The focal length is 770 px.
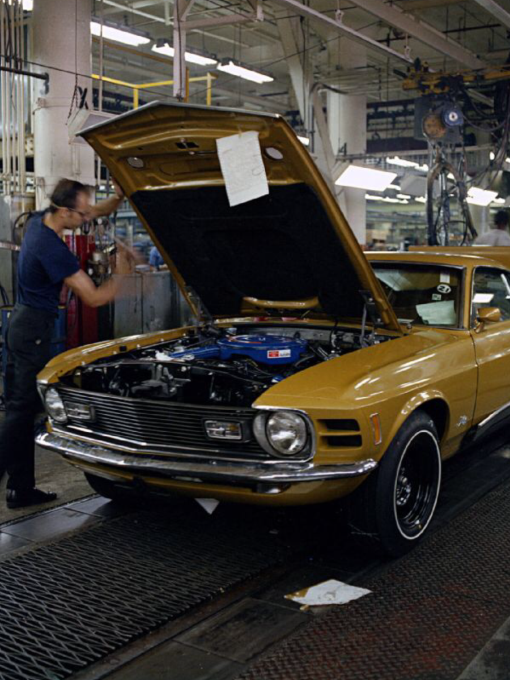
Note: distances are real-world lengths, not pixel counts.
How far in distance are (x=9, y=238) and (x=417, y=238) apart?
74.7ft

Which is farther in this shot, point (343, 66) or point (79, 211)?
point (343, 66)

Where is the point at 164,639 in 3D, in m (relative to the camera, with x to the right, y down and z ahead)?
(-0.35, 1.16, 2.96)

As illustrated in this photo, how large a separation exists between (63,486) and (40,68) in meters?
5.86

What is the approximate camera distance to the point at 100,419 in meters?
3.80

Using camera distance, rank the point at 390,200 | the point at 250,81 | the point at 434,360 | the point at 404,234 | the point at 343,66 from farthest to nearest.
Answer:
the point at 404,234 → the point at 390,200 → the point at 250,81 → the point at 343,66 → the point at 434,360

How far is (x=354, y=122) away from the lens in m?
15.1

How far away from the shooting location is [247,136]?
3.65m

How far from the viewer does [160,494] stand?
3.58m

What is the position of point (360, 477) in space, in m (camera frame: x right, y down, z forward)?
(0.46, 0.61, 3.38)

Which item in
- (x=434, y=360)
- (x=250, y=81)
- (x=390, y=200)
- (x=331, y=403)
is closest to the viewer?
(x=331, y=403)

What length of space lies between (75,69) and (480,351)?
254 inches

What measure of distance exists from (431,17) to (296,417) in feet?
43.2

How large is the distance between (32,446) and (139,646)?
1.84 metres

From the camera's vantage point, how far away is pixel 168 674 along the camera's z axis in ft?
8.89

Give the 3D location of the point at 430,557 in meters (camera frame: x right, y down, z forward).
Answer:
(0.86, 1.06, 3.73)

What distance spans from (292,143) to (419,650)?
2.23 m

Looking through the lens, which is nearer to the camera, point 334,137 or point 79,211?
point 79,211

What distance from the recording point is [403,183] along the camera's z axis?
62.1 feet

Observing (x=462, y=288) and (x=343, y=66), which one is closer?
(x=462, y=288)

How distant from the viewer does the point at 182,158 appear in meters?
4.04

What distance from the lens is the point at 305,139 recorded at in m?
13.9

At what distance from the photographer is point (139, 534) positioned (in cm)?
405
